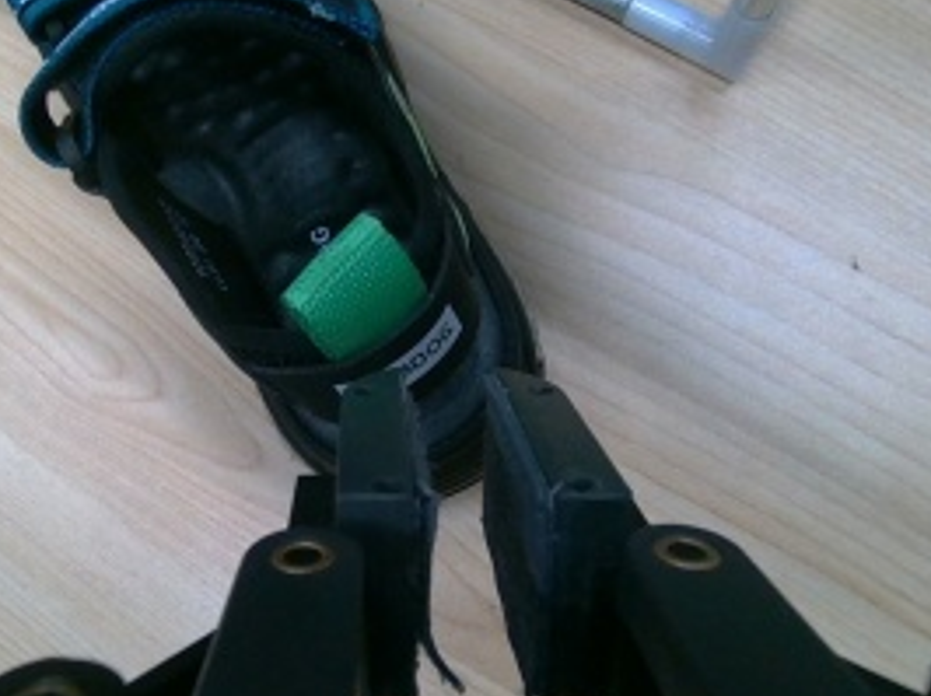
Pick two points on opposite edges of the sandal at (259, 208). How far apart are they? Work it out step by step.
True size ≈ 6.2 cm
Opposite edges: (176, 281), (401, 86)
Size in pixels = √((401 − 176)² + (281 − 86)²) = 298 px
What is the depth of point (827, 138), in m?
0.206
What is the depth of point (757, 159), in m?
0.208
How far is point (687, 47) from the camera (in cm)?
20.9
